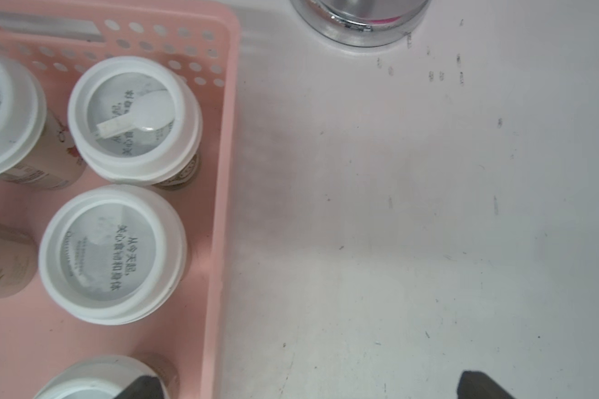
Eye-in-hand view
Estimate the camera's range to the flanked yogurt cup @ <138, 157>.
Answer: ~171 mm
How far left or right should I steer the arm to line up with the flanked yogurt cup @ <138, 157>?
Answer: left by 89 mm
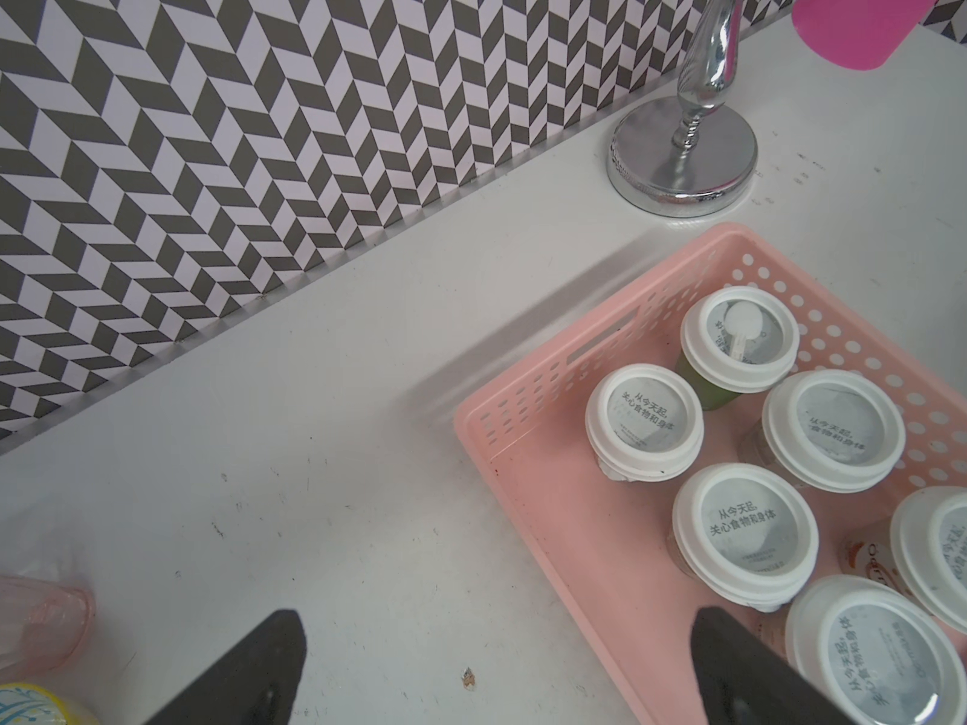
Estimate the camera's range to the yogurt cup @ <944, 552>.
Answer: ~223 mm
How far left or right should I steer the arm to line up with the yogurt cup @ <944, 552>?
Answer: right by 261 mm
